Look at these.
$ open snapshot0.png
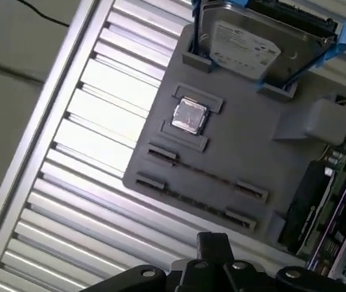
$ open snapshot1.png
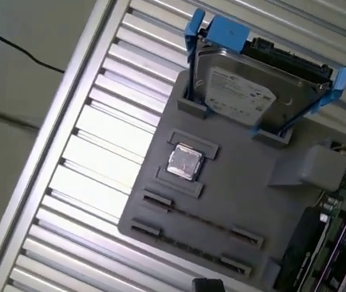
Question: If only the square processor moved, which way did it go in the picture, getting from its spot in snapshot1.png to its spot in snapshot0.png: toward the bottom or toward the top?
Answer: toward the top

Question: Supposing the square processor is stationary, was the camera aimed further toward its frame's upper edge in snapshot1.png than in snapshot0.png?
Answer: yes

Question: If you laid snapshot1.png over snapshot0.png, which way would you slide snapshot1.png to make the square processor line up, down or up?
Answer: up

